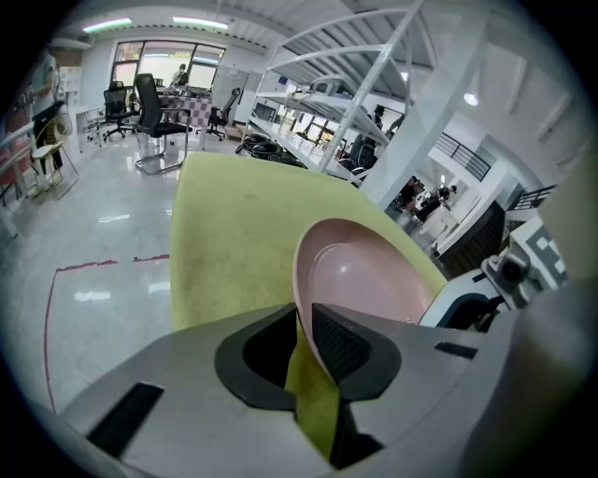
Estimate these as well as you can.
(1) distance camera point column 187, row 131
Solution: 105.5cm, roughly.
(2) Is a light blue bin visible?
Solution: no
(3) Taking depth into account, what's the distance between point column 404, row 183 and point column 382, row 176?
Solution: About 20.2cm, straight-line.
